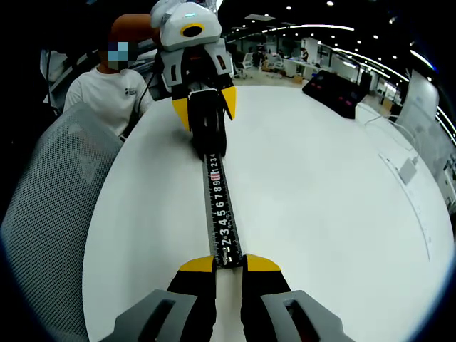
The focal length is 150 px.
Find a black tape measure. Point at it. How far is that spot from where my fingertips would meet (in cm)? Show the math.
Where the fingertips would meet: at (233, 250), depth ≈ 12.5 cm
Black tape measure: at (226, 252), depth ≈ 11.7 cm
Forward = object depth - fingertip depth = 11.7 - 12.5 = -0.8 cm
Right of the fingertips ≈ -0.6 cm
Down from the fingertips ≈ -0.2 cm
Straight-line distance = √(forward² + right² + down²) = √((-0.8)² + (-0.6)² + (-0.2)²) = 1.0 cm
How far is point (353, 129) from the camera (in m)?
0.269
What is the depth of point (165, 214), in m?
0.162
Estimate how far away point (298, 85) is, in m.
2.791
